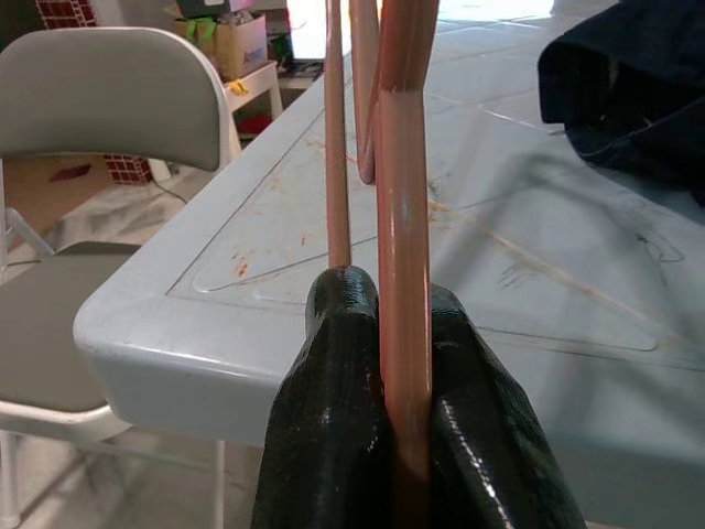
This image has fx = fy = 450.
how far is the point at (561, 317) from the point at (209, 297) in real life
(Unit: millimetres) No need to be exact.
138
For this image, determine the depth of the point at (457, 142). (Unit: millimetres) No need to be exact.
306
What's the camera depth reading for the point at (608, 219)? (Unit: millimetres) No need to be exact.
224
